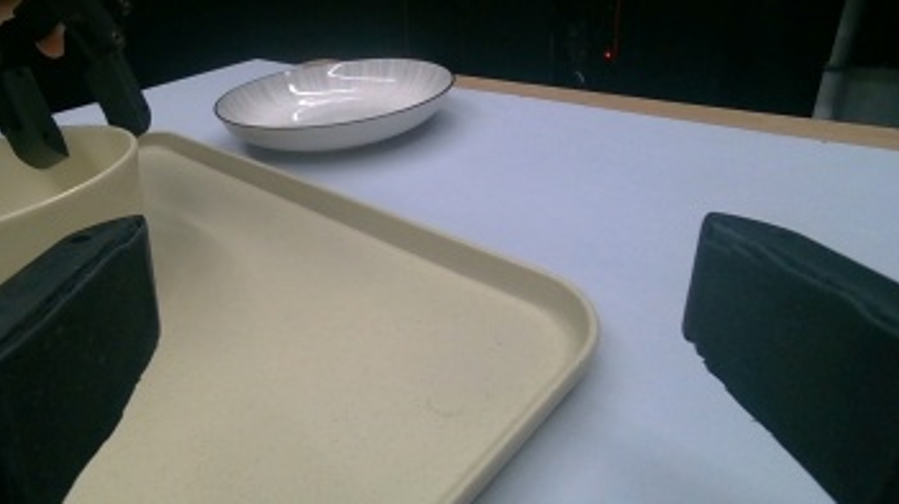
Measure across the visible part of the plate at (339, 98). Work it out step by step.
Real span ≈ 16.6 cm
Opposite edges: (216, 112), (444, 99)
Span in pixels = sqrt((444 - 216)^2 + (112 - 99)^2) = 228 px
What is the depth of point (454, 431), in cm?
16.2
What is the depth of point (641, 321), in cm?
19.9
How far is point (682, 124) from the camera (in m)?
0.364
